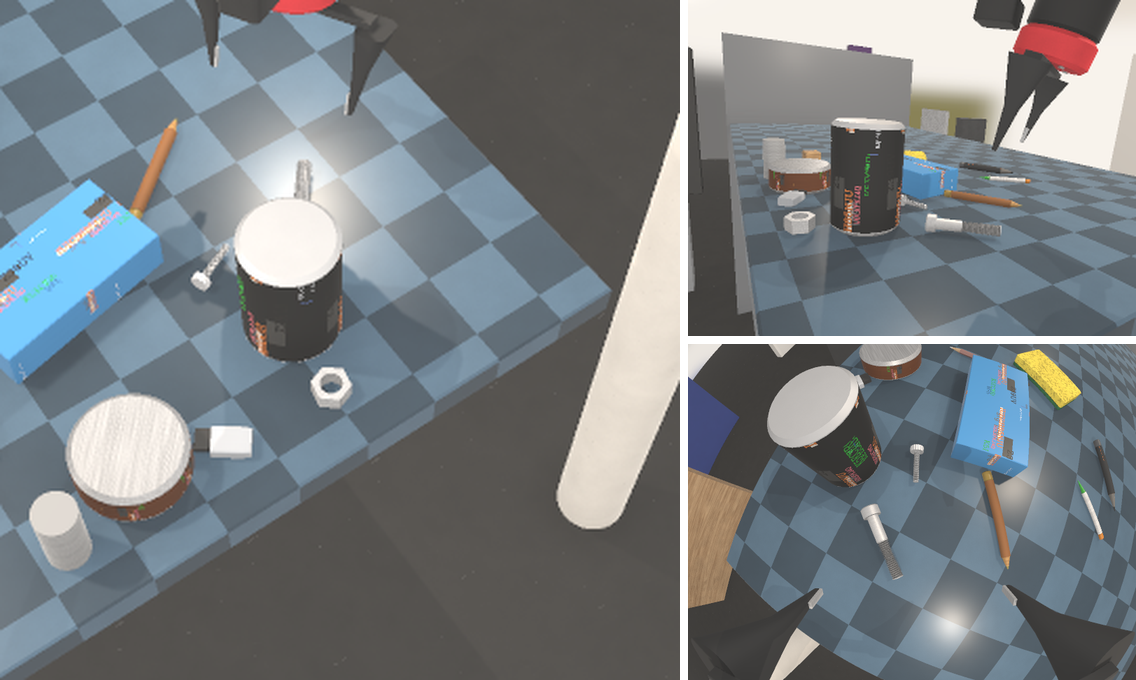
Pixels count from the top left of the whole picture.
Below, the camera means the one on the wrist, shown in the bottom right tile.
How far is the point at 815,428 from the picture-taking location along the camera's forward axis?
107 millimetres

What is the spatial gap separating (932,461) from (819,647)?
125.8 centimetres

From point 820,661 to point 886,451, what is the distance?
1311 millimetres

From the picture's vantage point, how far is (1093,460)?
0.712 ft

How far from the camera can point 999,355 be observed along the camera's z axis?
0.805 feet

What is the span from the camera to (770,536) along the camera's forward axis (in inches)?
8.22

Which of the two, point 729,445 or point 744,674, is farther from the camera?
point 729,445

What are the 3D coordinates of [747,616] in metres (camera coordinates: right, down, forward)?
(-1.134, 0.734, 0.960)

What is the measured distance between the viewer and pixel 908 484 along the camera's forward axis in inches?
8.45

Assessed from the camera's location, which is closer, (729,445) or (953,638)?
(953,638)

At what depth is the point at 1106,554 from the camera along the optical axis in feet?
0.644

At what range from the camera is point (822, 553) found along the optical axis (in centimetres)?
20.5

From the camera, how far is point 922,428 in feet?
0.736

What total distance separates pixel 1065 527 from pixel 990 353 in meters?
0.286

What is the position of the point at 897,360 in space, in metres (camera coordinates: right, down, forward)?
(-0.016, -0.186, 0.203)

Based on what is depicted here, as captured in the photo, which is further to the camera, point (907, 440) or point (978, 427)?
point (907, 440)

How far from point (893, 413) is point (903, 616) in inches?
9.13
